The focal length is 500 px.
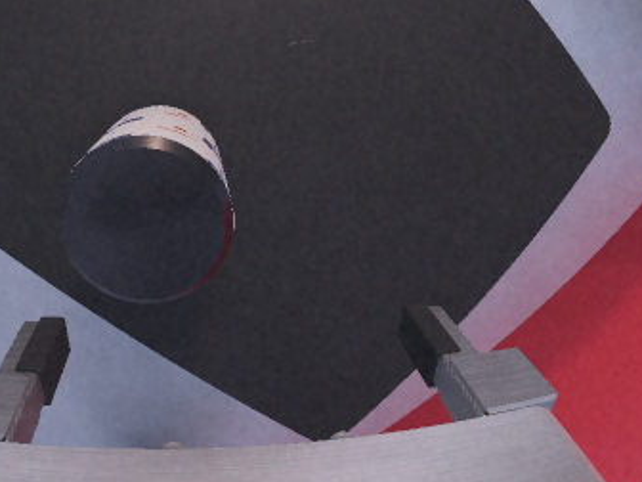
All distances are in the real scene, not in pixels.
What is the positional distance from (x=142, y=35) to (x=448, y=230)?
0.242m

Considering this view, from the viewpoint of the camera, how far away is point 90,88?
26.2cm

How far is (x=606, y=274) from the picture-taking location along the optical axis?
63.6 cm

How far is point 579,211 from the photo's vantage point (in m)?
0.385

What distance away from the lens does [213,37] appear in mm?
270

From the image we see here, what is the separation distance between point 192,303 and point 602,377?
0.496 m

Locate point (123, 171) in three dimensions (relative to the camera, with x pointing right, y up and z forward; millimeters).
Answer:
(-75, 27, 181)

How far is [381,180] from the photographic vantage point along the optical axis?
330 mm

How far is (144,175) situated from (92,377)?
0.222m

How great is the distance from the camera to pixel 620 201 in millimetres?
395

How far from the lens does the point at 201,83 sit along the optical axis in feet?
0.913

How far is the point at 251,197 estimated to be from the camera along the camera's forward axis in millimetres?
312

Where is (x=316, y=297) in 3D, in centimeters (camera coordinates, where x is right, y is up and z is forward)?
(-0.3, -3.9, 35.1)
